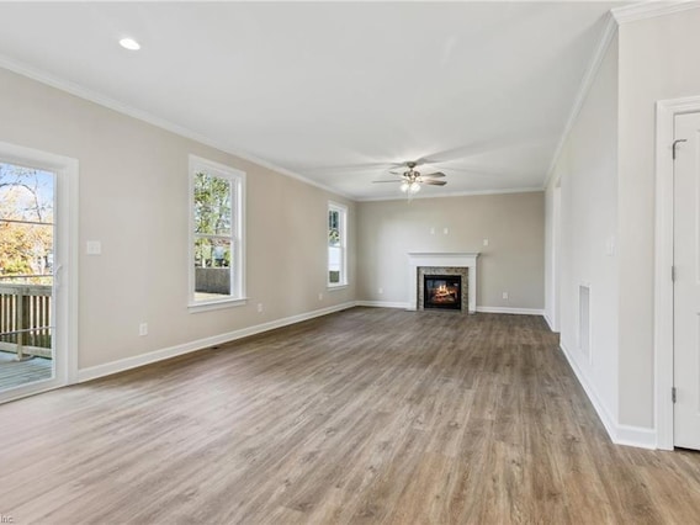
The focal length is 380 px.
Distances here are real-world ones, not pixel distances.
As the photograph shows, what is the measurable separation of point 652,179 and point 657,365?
1104 millimetres

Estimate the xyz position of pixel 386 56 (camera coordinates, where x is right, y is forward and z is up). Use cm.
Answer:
(27, 280, 154)

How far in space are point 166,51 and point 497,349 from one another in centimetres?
460

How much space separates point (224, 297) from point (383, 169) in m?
3.20

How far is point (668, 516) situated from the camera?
1591 mm

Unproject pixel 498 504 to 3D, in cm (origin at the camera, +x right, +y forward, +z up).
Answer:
(68, 170, -111)

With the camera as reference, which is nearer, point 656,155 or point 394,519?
point 394,519

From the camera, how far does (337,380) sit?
11.7 ft

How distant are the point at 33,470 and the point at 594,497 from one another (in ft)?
9.37

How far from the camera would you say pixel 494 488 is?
182 cm

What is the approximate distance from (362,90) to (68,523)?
11.2ft

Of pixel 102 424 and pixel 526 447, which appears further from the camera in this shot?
pixel 102 424

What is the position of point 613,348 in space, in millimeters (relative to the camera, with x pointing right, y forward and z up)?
(1710, 2382, -555)

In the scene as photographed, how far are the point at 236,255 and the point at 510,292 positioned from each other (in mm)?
5577

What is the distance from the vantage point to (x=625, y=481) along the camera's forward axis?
186 cm

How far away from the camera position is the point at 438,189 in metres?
7.95

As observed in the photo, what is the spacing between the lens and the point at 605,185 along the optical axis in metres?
2.56

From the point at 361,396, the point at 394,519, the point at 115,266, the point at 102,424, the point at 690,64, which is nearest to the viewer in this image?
the point at 394,519

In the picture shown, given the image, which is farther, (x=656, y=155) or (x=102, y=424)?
(x=102, y=424)

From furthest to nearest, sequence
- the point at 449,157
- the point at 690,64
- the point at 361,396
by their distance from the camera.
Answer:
the point at 449,157, the point at 361,396, the point at 690,64

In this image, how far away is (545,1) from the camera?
2.19 m

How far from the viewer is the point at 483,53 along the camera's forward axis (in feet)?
8.99

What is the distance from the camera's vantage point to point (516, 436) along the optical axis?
2.37 metres
